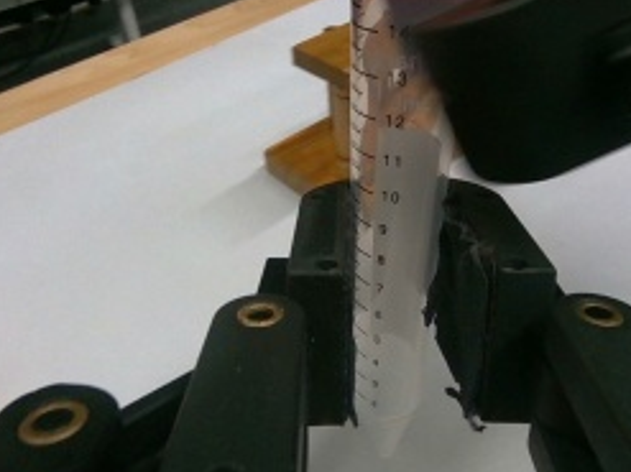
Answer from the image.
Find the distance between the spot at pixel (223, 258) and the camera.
26.6cm.

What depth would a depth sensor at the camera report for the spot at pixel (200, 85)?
38.7cm.

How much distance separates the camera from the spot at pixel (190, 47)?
47.7cm.

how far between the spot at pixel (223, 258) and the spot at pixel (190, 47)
28.1cm.

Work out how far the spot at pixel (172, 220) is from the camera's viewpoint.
28.8cm.

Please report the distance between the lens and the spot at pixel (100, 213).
29.5cm.

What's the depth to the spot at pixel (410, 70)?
7.5cm.

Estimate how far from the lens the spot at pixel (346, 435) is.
20.1cm.

